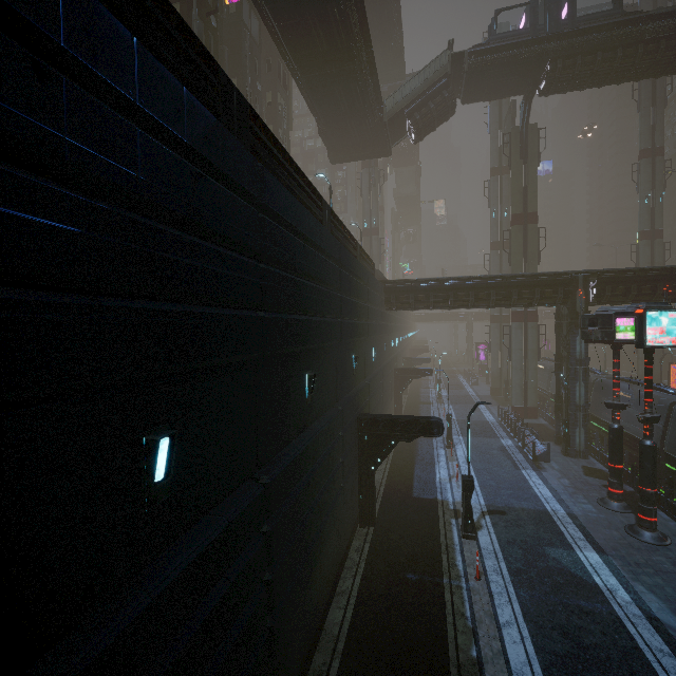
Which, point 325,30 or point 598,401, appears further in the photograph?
point 598,401

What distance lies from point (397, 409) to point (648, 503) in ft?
64.8

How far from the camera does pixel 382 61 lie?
41.1 metres

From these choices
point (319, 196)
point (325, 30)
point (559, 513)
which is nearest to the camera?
point (319, 196)

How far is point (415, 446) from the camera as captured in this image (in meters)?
25.0

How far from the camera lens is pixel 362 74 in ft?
76.4

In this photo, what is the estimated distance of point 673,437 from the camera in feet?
57.4

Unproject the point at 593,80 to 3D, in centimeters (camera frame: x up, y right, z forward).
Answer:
(2021, 2005, 2656)

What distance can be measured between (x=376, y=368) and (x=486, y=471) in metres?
9.06

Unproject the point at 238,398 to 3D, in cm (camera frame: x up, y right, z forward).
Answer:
(-104, -172, 581)

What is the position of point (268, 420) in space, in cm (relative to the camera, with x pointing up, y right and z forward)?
(-170, -142, 694)

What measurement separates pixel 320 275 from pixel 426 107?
26.8 meters

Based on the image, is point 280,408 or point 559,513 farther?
point 559,513

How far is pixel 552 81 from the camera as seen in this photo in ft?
87.4

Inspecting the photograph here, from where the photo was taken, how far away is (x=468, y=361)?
248ft

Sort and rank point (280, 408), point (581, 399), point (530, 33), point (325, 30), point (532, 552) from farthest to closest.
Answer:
point (530, 33) → point (581, 399) → point (325, 30) → point (532, 552) → point (280, 408)

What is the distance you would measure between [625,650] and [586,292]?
18.9m

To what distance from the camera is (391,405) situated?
31.8 m

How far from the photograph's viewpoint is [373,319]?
1970 cm

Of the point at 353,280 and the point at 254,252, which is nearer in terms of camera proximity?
the point at 254,252

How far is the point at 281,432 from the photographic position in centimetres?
755

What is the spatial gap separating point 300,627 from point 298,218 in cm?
1023

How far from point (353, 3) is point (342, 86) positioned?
19.0 ft
